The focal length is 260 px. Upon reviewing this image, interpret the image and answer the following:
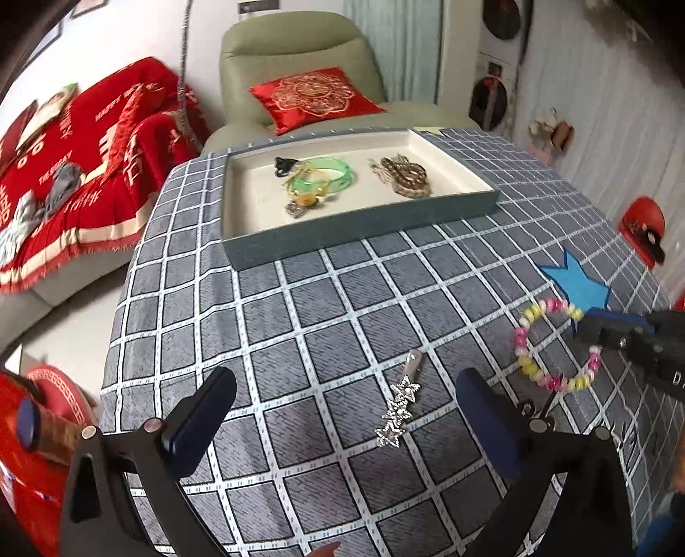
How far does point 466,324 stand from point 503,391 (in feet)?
0.188

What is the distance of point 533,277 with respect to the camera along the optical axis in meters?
0.210

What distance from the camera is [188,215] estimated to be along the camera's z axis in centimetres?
26.9

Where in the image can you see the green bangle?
[325,173]

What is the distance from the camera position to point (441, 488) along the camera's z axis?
11.2 cm

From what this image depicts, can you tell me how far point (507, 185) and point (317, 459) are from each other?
16.46 inches

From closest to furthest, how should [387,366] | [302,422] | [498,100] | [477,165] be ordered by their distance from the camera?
[302,422]
[387,366]
[477,165]
[498,100]

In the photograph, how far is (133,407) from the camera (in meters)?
0.134

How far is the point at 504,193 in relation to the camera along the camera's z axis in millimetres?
307

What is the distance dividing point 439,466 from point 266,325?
147 millimetres

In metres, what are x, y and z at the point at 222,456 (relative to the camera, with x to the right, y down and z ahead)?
(-0.074, 0.098, 0.125)

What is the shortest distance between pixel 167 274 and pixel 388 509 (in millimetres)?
261

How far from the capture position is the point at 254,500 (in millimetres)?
109

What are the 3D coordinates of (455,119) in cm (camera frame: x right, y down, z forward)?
(41.2, -65.0, 77.3)

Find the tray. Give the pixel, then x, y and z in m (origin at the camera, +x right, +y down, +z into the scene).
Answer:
(367, 223), at (0.019, -0.060, 0.222)

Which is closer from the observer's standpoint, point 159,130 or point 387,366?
point 387,366

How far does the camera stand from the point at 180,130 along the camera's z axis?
60.9 centimetres

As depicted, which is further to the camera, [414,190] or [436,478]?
[414,190]

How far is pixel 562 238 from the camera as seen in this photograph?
252 mm

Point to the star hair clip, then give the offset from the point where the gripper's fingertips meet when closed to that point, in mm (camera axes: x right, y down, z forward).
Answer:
[400,406], offset (33, 33, 15)
